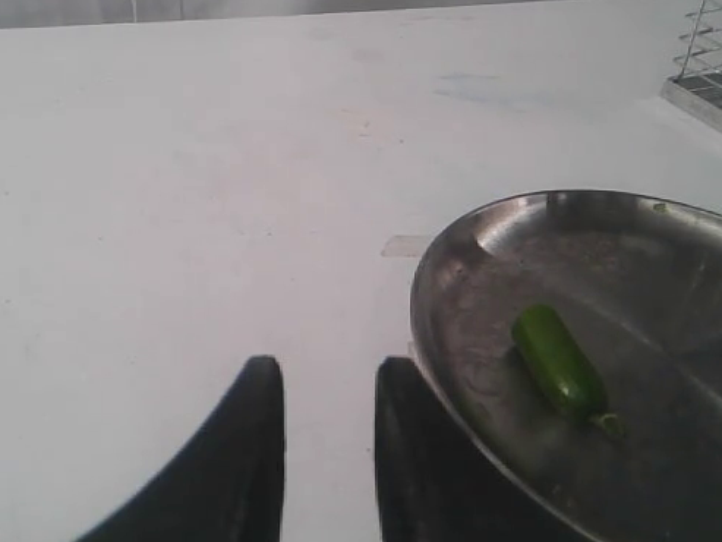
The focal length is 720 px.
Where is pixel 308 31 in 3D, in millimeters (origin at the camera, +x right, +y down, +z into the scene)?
(-52, -236, 696)

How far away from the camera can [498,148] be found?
52.1 cm

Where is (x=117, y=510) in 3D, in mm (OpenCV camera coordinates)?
(-25, 24, 74)

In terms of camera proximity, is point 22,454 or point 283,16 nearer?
point 22,454

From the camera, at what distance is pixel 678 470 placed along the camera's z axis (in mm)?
306

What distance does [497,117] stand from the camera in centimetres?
56.4

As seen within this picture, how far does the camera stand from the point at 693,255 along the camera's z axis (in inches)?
16.94

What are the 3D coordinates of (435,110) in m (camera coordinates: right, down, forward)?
(0.059, -0.126, 0.565)

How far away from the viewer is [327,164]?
0.483 m

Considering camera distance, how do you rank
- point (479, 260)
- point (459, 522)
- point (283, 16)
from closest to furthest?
point (459, 522) < point (479, 260) < point (283, 16)

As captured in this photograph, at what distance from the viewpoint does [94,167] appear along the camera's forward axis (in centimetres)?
46.0

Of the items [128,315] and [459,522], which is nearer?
[459,522]

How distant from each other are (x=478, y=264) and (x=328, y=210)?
96mm

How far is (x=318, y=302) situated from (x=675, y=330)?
0.593 feet

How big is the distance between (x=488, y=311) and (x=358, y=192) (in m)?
0.126

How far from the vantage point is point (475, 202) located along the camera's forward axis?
18.08 inches

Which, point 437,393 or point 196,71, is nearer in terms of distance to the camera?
point 437,393

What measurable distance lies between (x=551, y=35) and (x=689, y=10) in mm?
215

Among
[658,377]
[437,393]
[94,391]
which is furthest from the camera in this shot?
[658,377]

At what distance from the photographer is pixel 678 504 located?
293 millimetres

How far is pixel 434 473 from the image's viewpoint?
93 millimetres

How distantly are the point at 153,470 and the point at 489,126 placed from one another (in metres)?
0.502

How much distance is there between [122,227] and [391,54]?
0.346 metres
